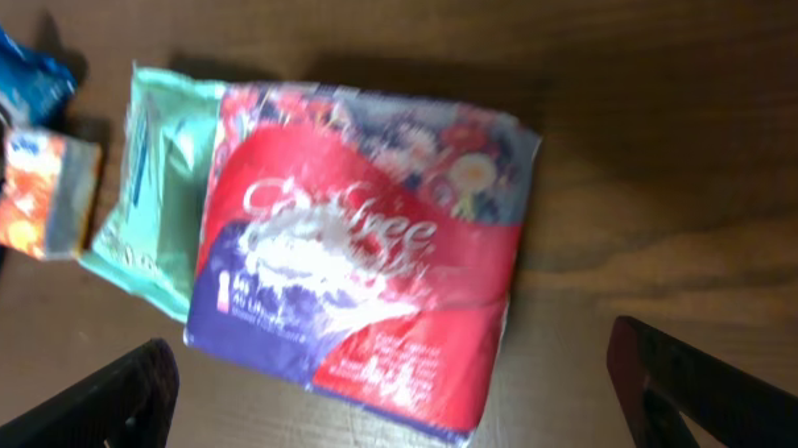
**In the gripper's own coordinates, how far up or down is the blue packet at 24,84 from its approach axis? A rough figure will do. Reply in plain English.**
You'd move 3 cm up.

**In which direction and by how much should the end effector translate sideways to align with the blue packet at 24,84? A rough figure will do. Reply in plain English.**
It's 22 cm left.

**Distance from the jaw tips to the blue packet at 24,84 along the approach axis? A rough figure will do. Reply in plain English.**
19 cm or so.

